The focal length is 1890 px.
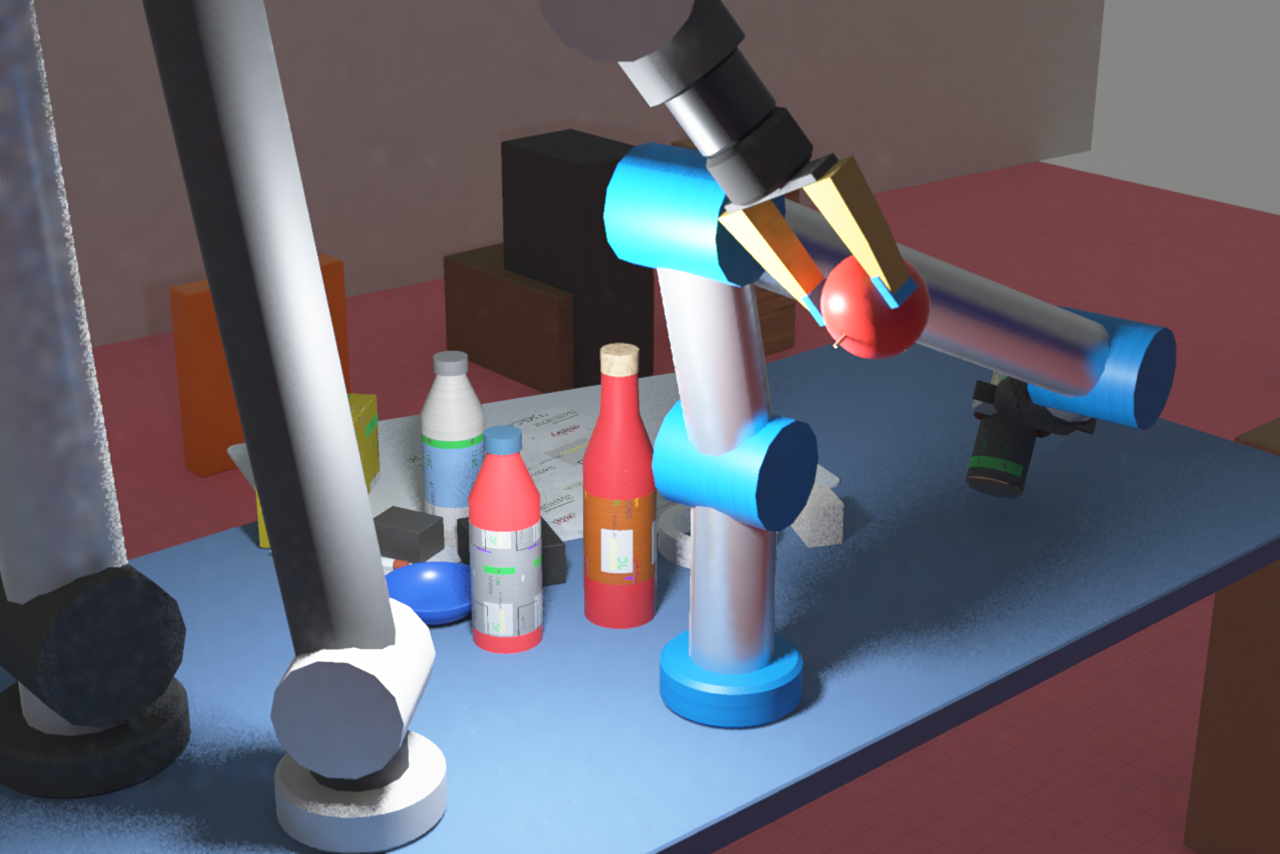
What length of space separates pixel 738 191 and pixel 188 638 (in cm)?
68.3

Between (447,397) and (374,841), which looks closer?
(374,841)

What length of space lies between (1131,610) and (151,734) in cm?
79.8

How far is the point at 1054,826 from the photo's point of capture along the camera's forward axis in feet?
9.396

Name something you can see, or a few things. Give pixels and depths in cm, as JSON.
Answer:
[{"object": "bottle", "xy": [505, 548], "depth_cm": 147.2}]

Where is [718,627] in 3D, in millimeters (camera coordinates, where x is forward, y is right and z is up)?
(1393, 58, -148)

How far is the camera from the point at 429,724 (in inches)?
55.29

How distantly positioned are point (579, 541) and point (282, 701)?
0.520 m

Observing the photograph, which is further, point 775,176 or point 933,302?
point 933,302

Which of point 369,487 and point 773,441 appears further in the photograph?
point 369,487

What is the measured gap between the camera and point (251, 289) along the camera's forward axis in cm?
113.2

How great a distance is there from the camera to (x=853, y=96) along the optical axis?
6.202 metres

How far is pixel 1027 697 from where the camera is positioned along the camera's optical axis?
10.587 ft

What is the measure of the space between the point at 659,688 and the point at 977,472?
1.430ft

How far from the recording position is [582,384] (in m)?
4.535

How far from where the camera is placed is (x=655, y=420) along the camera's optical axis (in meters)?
1.974

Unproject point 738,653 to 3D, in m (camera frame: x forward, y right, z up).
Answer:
(1.399, 0.073, -0.167)

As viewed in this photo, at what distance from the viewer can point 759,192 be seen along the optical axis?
3.544 ft
